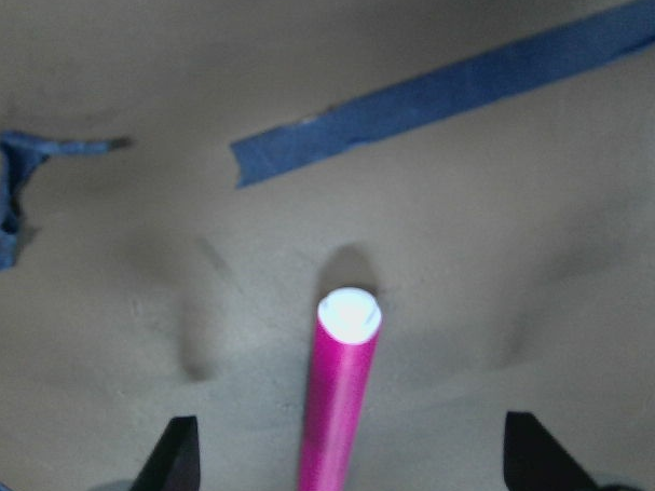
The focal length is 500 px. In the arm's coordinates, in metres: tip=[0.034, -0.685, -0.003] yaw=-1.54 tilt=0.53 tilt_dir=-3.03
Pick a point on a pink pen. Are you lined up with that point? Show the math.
Pink pen: at (338, 419)
Going straight down, the gripper lands at: (349, 429)
Error right in the picture ≈ -0.004 m
Error up in the picture ≈ 0.022 m
Picture right, in the arm's axes = (cos(yaw), sin(yaw)) = (cos(-1.54), sin(-1.54)) = (0.031, -1.000)
Picture up, in the arm's axes = (-sin(yaw), cos(yaw)) = (1.000, 0.031)
Move = error right × picture right + error up × picture up = -0.004 × (0.031, -1.000) + 0.022 × (1.000, 0.031) = (0.022, 0.005) m
Goal = tip + move = (0.034, -0.685) + (0.022, 0.005) = (0.056, -0.680) m
Distance to move = √(0.022² + 0.005²) = 0.023 m
Lined up (within 0.02 m)? 0.023 ≥ 0.02, so no
